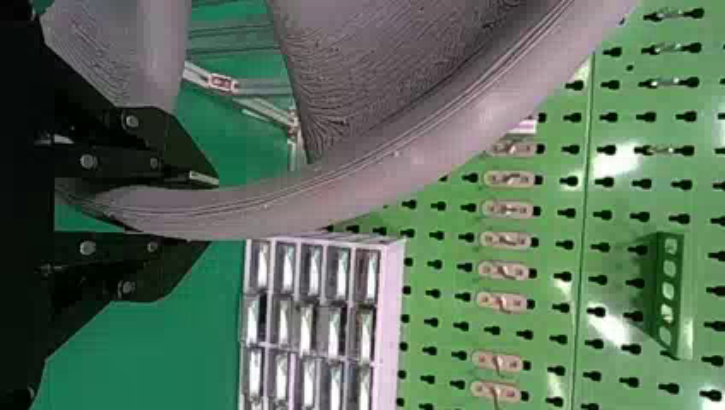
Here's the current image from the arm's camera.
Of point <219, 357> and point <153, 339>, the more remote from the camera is point <219, 357>.
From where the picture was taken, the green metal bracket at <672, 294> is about 50.8 cm away.
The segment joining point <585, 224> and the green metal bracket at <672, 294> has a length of 14.2 cm.
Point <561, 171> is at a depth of 56.8 cm.
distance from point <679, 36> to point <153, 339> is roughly 80.2 cm
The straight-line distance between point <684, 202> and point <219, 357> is 70.4 cm.
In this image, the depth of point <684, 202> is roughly 52.3 cm.
